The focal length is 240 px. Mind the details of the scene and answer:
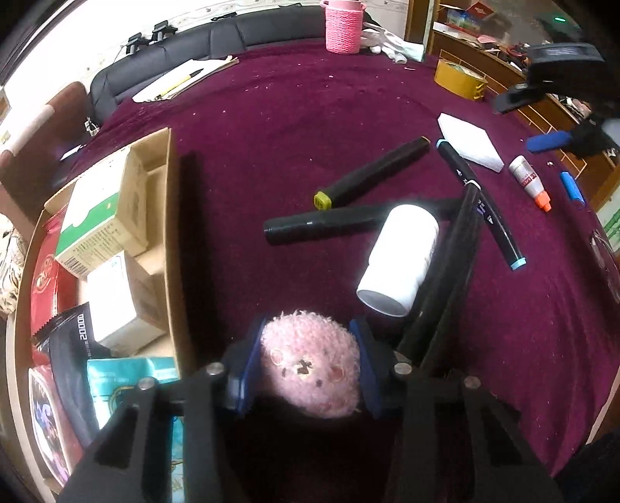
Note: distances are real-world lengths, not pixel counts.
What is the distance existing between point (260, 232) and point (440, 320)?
0.401ft

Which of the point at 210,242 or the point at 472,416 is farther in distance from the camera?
the point at 210,242

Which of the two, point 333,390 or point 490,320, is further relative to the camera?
point 490,320

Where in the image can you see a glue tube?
(529, 181)

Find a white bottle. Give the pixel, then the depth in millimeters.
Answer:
[399, 259], 112 millimeters

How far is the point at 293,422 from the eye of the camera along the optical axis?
10.1cm

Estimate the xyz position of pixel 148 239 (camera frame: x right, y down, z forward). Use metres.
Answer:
(-0.122, -0.016, 0.151)

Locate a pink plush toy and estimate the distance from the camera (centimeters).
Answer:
[310, 364], 8.6 centimeters

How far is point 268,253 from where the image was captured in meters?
0.147

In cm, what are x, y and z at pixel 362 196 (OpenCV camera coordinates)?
(3.9, -4.7, 16.7)

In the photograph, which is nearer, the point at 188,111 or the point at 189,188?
the point at 189,188

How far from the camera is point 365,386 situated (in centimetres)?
7.7

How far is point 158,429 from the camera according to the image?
0.047 metres

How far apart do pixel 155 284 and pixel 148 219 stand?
63 millimetres

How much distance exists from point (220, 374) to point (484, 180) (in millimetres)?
265

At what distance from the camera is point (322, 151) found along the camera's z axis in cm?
19.4

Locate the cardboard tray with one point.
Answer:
(170, 216)

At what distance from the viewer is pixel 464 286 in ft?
0.396

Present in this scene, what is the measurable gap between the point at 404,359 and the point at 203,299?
11.4cm

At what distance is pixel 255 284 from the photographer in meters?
0.138

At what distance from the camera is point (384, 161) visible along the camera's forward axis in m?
0.171

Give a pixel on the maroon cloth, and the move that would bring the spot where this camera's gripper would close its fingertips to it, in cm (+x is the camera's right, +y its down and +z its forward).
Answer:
(310, 135), offset (0.1, -15.4, 7.5)
